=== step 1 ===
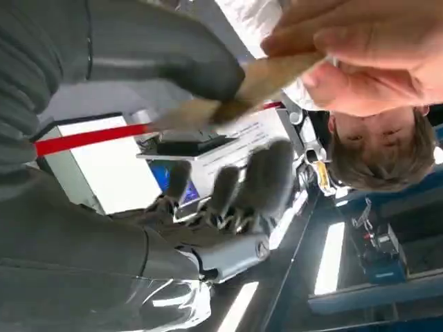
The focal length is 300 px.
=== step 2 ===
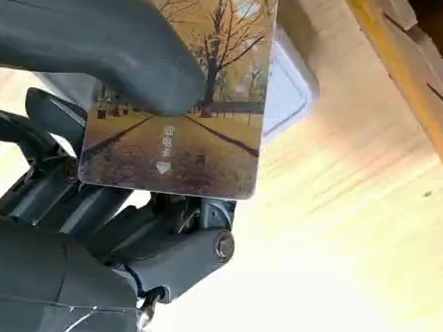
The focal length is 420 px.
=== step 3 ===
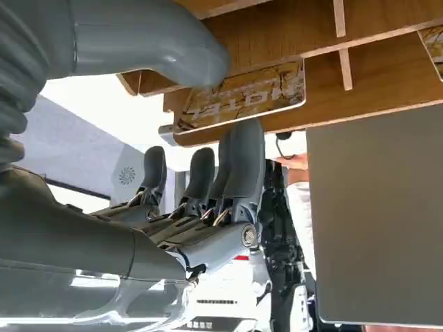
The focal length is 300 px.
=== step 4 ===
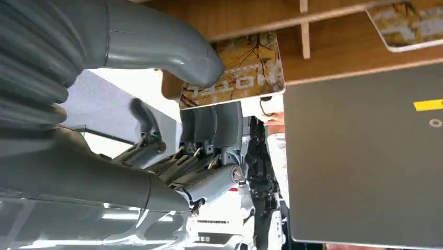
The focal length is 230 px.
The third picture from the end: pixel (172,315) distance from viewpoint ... 0.30 m
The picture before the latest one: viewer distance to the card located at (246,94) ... 0.12 m
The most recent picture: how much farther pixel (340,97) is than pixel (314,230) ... 0.06 m
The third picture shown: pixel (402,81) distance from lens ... 0.13 m
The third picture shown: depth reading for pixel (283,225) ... 2.08 m
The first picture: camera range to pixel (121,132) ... 1.30 m
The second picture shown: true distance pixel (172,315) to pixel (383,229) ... 0.16 m
